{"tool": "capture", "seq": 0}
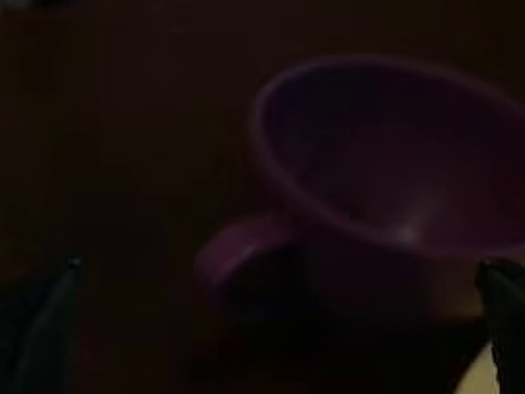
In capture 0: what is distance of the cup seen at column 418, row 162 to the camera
28.4 cm
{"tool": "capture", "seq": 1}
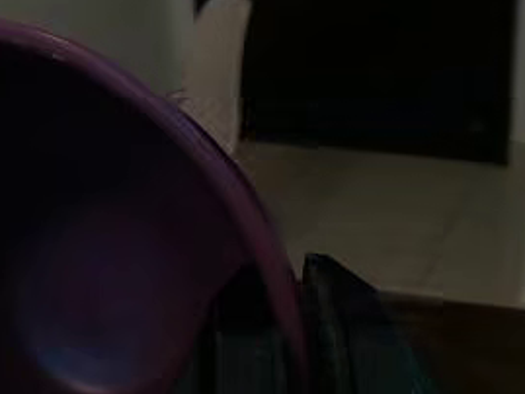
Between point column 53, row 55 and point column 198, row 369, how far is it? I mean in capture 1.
3.7 cm
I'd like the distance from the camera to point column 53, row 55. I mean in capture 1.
8.3 cm
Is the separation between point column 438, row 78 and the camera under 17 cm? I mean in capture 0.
no
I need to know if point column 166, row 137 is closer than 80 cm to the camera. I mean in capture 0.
yes
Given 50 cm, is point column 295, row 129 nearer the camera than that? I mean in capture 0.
yes
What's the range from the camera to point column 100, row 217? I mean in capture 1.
13.8 cm
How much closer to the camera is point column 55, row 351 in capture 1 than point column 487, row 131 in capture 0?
12.4 cm
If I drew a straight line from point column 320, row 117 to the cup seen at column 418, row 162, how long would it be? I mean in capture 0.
3.9 cm
